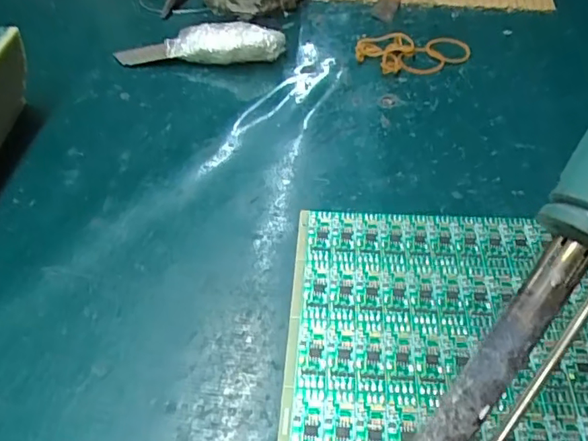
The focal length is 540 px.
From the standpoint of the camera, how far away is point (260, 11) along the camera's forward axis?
42.3cm

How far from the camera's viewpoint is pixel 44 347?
0.757 ft

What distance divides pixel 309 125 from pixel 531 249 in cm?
14.7

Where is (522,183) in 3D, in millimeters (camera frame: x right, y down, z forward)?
(125, -21, 295)

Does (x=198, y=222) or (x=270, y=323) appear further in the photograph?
(x=198, y=222)

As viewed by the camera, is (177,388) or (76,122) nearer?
(177,388)

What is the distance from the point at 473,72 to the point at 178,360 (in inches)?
10.92

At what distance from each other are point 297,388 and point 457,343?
70mm

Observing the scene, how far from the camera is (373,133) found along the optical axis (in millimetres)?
326

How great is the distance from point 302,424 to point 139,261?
0.11m

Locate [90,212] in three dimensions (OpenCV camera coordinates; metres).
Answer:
(-0.108, -0.004, 0.284)

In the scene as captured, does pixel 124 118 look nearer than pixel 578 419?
No

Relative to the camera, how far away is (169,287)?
25.3 centimetres

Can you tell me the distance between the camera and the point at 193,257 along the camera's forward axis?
26.6cm

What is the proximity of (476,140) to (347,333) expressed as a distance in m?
0.16

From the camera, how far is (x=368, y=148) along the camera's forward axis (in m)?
0.32

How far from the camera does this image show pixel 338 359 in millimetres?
223

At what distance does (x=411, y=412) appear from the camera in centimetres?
20.7

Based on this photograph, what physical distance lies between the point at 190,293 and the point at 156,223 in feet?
0.16

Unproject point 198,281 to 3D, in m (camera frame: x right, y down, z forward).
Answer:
(-0.045, 0.029, 0.255)

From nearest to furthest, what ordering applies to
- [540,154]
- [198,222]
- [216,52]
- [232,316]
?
[232,316] < [198,222] < [540,154] < [216,52]

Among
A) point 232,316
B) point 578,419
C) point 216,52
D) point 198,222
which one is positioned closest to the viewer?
point 578,419

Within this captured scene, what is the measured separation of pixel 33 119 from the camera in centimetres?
34.3
